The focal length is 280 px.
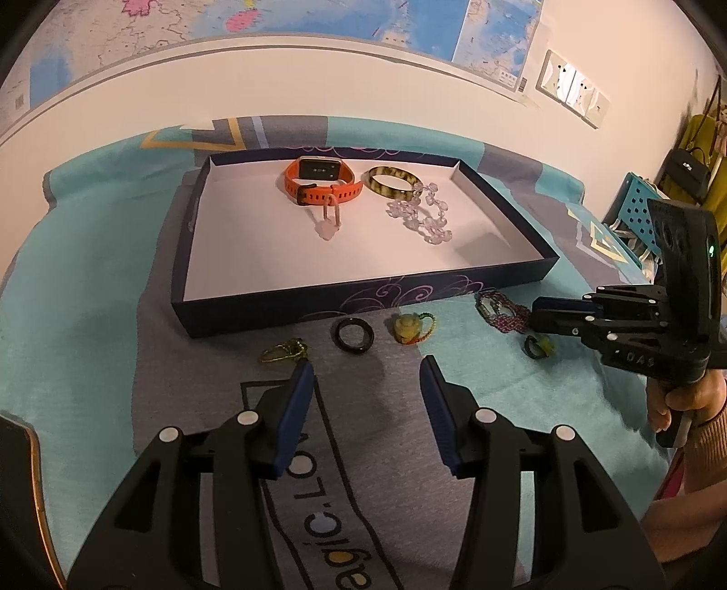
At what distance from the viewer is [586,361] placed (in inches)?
7.04

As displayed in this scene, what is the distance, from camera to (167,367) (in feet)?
0.389

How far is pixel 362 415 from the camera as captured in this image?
13.0 centimetres

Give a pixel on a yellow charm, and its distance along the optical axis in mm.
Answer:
[409,327], 161 mm

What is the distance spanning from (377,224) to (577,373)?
21.0 centimetres

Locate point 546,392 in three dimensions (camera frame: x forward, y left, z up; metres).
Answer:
(0.155, -0.125, -0.069)

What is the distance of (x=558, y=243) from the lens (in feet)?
0.973

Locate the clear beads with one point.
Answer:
(422, 215)

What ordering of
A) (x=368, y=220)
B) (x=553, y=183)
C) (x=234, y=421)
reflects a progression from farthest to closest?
(x=553, y=183), (x=368, y=220), (x=234, y=421)

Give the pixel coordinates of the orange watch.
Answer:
(320,181)

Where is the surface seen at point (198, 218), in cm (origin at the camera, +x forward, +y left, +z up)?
(18.9, 13.3, 5.9)

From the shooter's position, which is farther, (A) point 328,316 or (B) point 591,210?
(B) point 591,210

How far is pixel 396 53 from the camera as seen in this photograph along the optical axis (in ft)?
0.841

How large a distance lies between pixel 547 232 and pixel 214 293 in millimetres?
376

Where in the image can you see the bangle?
(392, 182)

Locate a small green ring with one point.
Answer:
[538, 347]

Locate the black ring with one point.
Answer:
(356, 335)

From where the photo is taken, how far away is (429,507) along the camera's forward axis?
0.102 m

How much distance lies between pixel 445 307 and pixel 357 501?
13.4 centimetres

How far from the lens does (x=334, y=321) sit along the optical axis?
162 mm

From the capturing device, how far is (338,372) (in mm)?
143

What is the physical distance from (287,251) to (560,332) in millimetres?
203

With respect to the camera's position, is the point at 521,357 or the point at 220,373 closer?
the point at 220,373
